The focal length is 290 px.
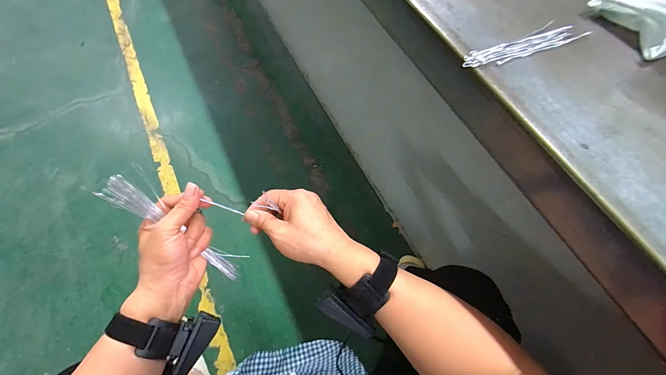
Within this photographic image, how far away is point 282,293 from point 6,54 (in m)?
1.432

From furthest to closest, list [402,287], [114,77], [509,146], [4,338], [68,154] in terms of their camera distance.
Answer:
[114,77], [68,154], [4,338], [402,287], [509,146]

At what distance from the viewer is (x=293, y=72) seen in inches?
43.82

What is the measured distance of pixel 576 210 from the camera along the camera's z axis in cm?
20.7

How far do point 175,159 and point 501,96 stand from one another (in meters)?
0.961

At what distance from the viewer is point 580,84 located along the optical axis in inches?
9.09

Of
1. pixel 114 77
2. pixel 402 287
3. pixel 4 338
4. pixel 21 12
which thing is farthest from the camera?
pixel 21 12

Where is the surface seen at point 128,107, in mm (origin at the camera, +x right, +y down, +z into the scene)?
(-710, -277, 1009)

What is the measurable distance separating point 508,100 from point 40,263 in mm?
1121

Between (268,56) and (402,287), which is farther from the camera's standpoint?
(268,56)

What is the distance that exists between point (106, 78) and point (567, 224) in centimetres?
138.4

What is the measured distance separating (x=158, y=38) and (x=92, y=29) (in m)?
0.277

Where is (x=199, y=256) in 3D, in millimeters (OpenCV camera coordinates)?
(-165, 86, 357)

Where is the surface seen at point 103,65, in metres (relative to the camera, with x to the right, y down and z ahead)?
(-0.868, -0.459, 1.096)

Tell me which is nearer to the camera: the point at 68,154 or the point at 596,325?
the point at 596,325

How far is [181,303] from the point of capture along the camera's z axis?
1.054ft

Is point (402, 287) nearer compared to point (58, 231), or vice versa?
point (402, 287)

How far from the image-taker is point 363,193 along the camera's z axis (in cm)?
90.3

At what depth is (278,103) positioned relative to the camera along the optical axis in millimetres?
1043

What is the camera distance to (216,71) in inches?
43.57

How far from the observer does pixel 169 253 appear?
0.309 m

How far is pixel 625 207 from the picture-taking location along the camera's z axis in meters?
0.185

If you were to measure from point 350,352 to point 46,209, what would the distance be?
3.082 ft
